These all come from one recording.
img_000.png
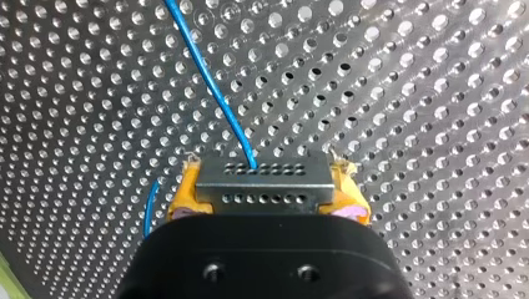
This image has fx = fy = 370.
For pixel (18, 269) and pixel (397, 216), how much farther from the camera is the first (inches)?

~7.3 inches

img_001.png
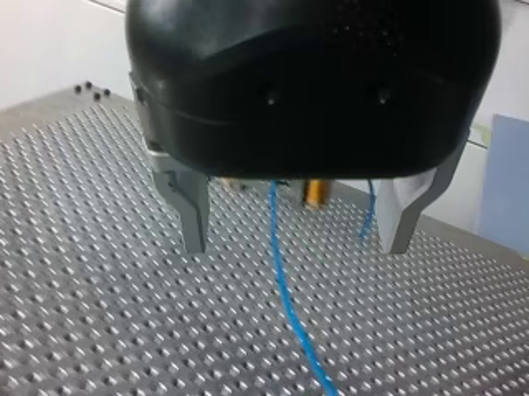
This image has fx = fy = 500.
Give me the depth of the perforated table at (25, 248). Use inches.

~15.9 inches

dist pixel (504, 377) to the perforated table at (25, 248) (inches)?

~17.0 inches

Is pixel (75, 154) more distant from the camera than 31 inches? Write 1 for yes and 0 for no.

0

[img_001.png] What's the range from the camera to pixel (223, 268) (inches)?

~18.4 inches

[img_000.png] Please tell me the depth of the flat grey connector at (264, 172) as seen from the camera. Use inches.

~4.7 inches

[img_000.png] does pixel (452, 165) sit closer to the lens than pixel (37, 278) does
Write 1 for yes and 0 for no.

1

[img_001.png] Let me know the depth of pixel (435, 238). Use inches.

~26.6 inches

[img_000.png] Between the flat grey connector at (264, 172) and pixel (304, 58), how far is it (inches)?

~6.4 inches

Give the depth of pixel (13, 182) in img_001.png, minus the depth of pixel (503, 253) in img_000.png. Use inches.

7.1 inches

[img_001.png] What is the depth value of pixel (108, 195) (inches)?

~20.3 inches

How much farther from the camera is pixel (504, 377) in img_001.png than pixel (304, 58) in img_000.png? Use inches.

7.8 inches

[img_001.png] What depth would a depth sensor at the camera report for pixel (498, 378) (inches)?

~17.8 inches

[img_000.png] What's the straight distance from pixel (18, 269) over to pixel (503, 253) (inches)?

~21.9 inches

